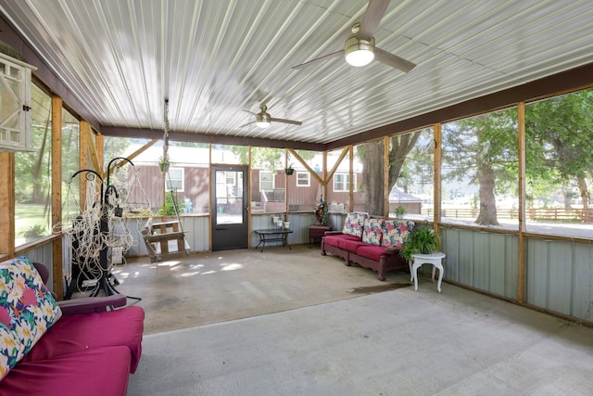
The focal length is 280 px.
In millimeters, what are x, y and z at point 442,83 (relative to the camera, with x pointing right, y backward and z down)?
(1928, -3697, -1518)

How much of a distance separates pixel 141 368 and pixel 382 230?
445 cm

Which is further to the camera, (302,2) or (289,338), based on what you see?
(289,338)

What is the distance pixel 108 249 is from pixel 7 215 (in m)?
1.75

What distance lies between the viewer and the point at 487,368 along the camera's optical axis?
7.66 feet

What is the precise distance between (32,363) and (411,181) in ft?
18.3

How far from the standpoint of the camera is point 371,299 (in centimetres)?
388

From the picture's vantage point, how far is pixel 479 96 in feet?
13.7

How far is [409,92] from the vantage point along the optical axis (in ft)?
13.3

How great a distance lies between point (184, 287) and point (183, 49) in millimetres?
3301

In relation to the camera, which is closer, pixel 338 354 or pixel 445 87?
pixel 338 354

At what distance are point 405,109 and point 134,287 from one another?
5.30 meters

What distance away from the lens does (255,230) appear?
24.6ft

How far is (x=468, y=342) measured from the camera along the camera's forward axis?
2738 millimetres

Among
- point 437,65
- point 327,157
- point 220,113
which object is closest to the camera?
point 437,65

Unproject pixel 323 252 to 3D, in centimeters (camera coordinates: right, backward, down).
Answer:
(65, -664, 130)

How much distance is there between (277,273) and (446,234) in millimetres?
3026

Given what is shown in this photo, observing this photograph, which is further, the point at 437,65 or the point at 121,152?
the point at 121,152

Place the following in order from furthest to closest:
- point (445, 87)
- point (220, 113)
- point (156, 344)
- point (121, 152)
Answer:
point (121, 152) → point (220, 113) → point (445, 87) → point (156, 344)

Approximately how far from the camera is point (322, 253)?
6641 millimetres

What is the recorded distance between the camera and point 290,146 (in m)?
7.85

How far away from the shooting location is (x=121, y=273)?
16.7ft

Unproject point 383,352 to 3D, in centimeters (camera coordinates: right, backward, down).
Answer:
(79, -256, 141)
